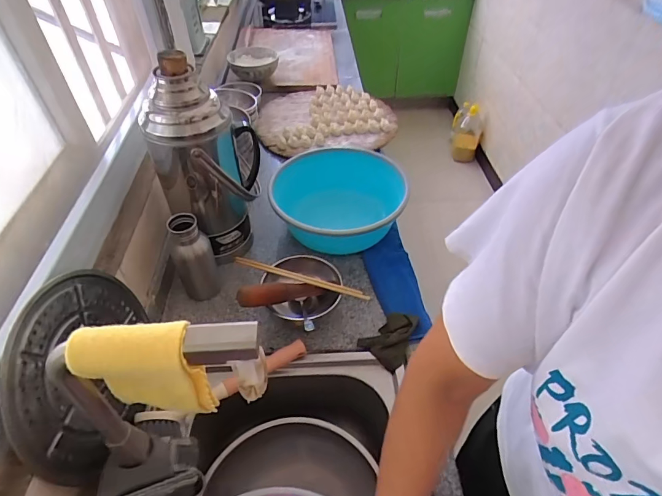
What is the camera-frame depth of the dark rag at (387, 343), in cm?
72.4
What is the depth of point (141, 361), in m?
0.355
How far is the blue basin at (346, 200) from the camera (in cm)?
90.2
